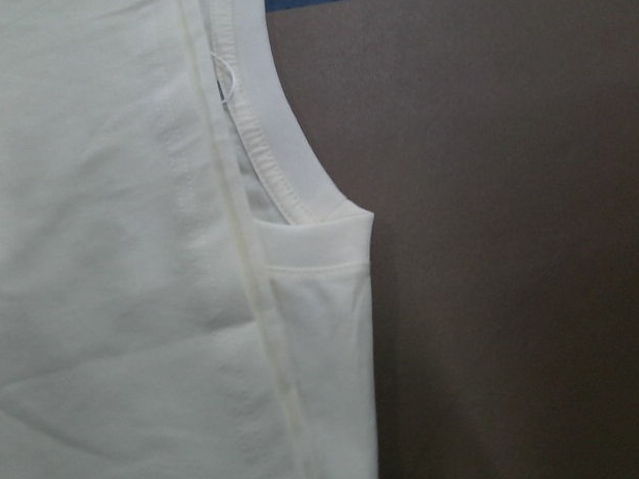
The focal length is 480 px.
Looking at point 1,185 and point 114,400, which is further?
point 1,185

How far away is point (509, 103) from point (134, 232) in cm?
18.7

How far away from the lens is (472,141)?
0.750 feet

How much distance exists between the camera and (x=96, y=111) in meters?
0.224

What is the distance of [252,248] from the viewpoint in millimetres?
211

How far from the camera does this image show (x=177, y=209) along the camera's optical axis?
21.4 cm

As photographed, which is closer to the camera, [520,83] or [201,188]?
[201,188]

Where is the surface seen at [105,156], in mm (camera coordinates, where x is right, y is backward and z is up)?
(-98, -220, 38)

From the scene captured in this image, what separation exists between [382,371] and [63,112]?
188 mm

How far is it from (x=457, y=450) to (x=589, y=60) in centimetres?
20.0

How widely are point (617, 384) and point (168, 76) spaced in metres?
0.244

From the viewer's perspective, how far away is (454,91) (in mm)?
235

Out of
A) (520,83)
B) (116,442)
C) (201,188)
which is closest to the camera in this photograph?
(116,442)

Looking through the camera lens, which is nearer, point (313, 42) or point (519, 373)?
point (519, 373)

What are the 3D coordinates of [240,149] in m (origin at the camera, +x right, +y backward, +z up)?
(-0.037, -0.225, 0.042)

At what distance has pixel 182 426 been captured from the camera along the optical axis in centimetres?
19.3

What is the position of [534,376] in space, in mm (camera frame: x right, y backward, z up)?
(91, -202, -58)

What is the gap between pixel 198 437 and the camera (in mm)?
192

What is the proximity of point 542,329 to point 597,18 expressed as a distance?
167 mm

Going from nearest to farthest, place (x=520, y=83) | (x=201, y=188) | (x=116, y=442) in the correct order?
(x=116, y=442), (x=201, y=188), (x=520, y=83)

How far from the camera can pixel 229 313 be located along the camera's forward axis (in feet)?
0.667

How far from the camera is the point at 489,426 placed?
0.197 m

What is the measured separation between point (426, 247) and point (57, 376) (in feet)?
0.545
